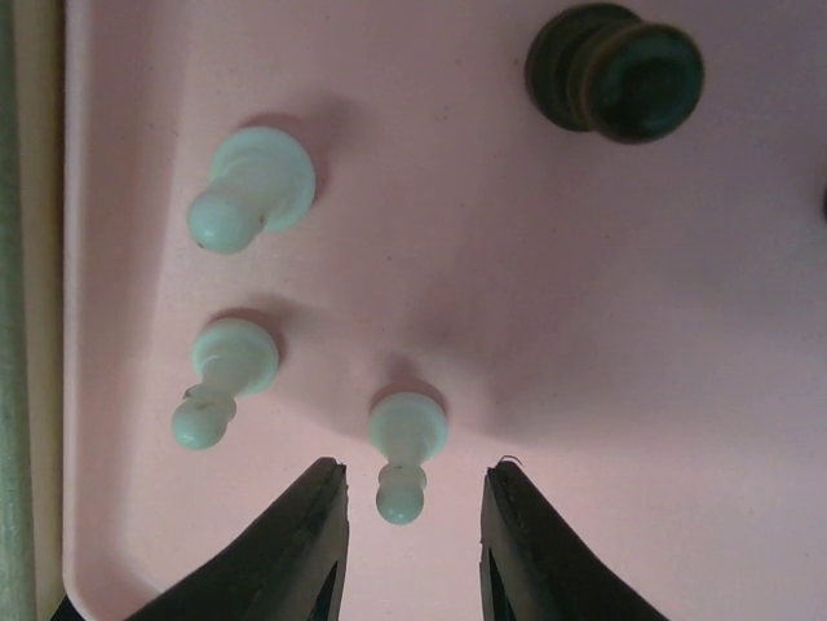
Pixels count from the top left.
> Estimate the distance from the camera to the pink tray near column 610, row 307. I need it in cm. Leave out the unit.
8.9
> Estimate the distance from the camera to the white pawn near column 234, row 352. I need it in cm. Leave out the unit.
8.9
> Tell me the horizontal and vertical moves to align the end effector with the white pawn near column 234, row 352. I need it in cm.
3.3 to the left / 2.7 up
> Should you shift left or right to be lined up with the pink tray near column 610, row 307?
right
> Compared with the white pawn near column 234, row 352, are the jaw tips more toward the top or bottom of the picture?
bottom
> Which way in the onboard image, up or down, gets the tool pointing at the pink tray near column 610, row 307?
up
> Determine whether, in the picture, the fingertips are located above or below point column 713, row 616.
above
